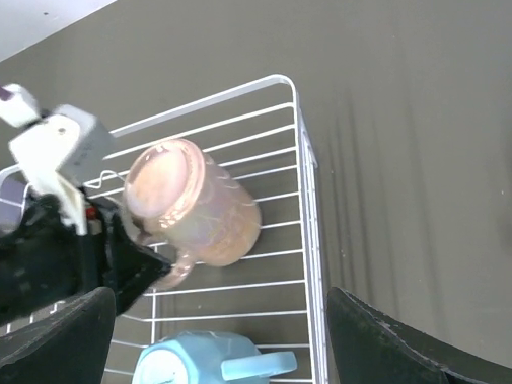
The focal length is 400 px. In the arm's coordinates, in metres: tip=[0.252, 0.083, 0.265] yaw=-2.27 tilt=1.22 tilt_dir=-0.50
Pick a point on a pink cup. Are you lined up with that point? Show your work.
Pink cup: at (194, 205)
Spot straight below the gripper: (357, 334)
Gap right in the image ≈ -0.078 m
Gap up in the image ≈ 0.087 m
Image right, in the arm's axes = (cos(yaw), sin(yaw)) = (cos(-2.27), sin(-2.27)) = (-0.644, -0.765)
Image up, in the arm's axes = (-sin(yaw), cos(yaw)) = (0.765, -0.644)
Move = gap right × image right + gap up × image up = -0.078 × (-0.644, -0.765) + 0.087 × (0.765, -0.644) = (0.117, 0.004) m
Goal = tip + move = (0.252, 0.083) + (0.117, 0.004) = (0.369, 0.087) m
Length of the move = √(0.117² + 0.004²) = 0.117 m
Lined up (within 0.02 m)? 0.117 ≥ 0.02, so no
